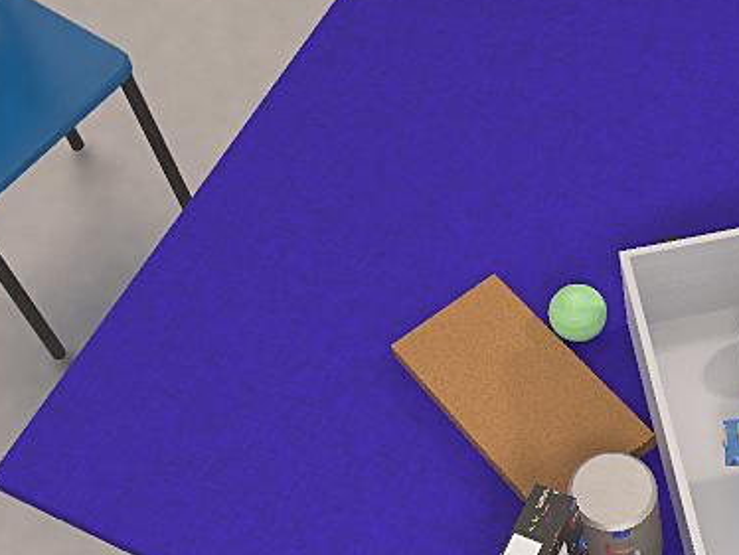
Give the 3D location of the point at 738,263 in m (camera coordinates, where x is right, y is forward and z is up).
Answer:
(0.347, 1.370, 0.013)

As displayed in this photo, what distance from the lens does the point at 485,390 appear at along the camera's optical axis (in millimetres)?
1409

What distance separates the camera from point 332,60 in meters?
1.749

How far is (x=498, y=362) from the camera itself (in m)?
1.424

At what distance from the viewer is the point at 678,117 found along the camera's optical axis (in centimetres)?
158.6

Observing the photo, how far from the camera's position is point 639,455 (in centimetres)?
135.2

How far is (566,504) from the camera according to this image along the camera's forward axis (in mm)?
1159

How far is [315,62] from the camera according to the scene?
175.3cm

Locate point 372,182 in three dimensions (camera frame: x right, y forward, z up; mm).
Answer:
(3, 1622, 106)

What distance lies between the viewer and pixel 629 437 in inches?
53.05

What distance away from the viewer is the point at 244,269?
1588 mm
